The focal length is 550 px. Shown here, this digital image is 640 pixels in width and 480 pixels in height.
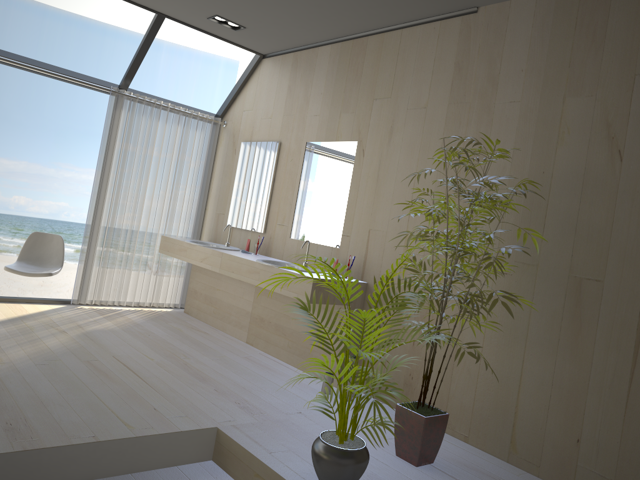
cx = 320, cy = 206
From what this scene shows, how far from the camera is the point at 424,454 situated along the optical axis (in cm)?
282

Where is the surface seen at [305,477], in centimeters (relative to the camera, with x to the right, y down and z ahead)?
(-6, 122, 248)

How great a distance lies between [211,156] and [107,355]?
2658 millimetres

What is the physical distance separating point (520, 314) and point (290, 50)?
10.9 ft

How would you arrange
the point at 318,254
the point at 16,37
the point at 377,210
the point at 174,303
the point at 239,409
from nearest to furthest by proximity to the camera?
the point at 239,409 → the point at 377,210 → the point at 318,254 → the point at 174,303 → the point at 16,37

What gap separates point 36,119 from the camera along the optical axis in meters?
14.1

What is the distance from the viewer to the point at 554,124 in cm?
319

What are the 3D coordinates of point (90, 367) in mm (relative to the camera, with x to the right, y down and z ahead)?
(-1451, 1017, 3495)

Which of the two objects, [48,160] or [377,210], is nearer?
[377,210]

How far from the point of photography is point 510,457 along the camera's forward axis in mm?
3081

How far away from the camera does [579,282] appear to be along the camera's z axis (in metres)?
2.95

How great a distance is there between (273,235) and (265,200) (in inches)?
14.1

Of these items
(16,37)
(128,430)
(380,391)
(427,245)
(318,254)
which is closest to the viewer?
(380,391)

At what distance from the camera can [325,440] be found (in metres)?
2.41

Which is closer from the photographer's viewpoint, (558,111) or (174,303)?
(558,111)

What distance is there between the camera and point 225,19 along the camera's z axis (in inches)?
188

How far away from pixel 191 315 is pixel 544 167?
151 inches

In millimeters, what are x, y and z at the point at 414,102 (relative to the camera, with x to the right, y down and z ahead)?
(684, -756, 4021)

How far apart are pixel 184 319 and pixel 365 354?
3661 millimetres

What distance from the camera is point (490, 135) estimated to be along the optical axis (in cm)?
350

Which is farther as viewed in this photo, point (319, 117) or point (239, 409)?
point (319, 117)

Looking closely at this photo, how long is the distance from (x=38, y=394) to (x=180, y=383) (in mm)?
843

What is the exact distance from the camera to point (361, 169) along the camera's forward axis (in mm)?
4326
